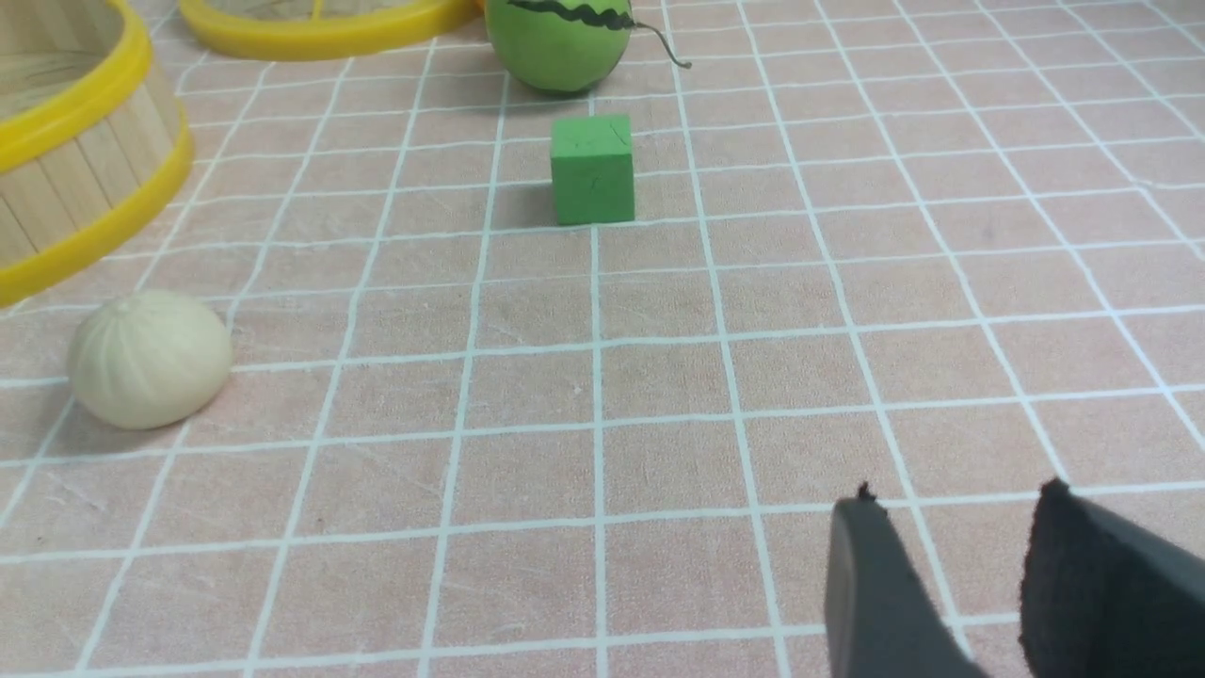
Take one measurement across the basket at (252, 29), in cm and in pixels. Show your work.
Actual size ≈ 16.1 cm
Edges: (192, 30), (452, 30)
Size in the image = 452 - 192 = 260 px
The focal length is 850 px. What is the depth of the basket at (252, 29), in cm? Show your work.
Distance from the camera = focal length · actual size / size in the image = 850 · 16.1 / 260 = 52.6 cm
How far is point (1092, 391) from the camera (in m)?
0.293
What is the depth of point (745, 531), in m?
0.261
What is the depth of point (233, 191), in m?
0.415
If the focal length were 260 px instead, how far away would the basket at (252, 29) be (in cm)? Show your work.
Distance from the camera = focal length · actual size / size in the image = 260 · 16.1 / 260 = 16.1 cm
